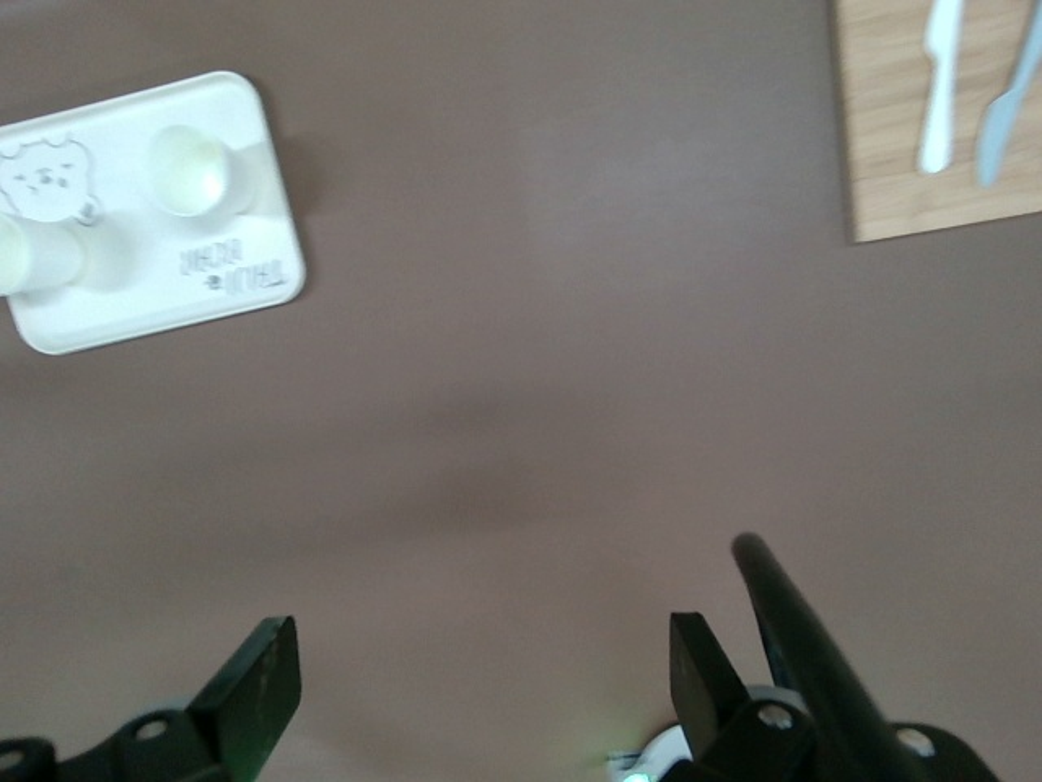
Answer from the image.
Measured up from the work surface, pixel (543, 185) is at 0.0 centimeters.
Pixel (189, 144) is 5.8 centimeters above the work surface.
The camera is 61.9 centimeters above the work surface.
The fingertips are 47.0 centimeters off the work surface.
